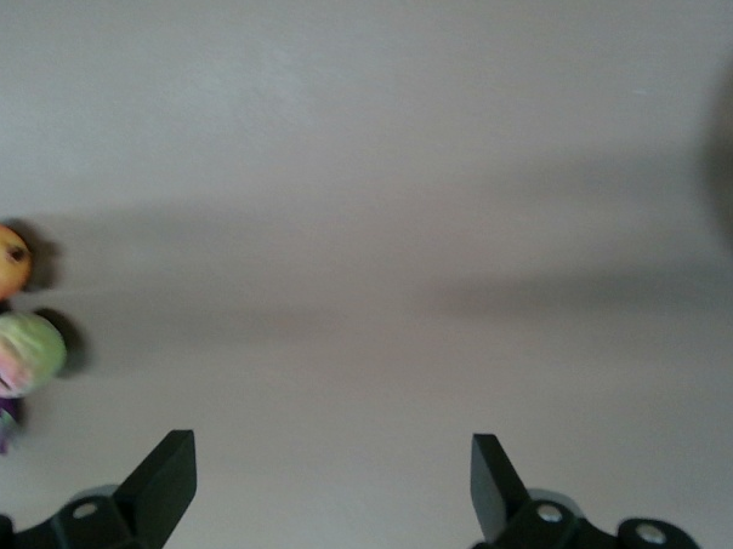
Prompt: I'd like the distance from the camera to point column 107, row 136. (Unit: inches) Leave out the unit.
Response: 15.7

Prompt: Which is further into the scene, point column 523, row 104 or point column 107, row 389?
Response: point column 107, row 389

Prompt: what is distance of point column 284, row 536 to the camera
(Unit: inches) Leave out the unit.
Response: 20.1

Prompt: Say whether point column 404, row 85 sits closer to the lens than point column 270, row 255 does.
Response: Yes

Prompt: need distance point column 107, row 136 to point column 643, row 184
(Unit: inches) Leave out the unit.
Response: 16.8

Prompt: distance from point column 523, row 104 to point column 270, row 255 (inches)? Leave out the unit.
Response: 9.1

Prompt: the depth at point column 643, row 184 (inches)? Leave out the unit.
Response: 12.8

